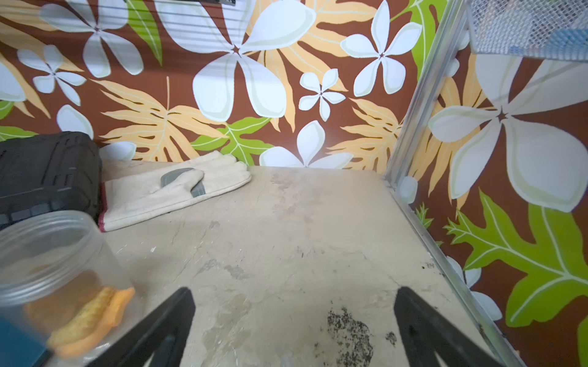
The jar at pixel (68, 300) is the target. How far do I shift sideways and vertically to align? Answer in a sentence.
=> To aim the arm at the jar at pixel (68, 300), jog it 16.7 centimeters to the left and 5.3 centimeters down.
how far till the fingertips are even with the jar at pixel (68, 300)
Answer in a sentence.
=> The along-axis distance from the fingertips to the jar at pixel (68, 300) works out to 3.6 centimeters.
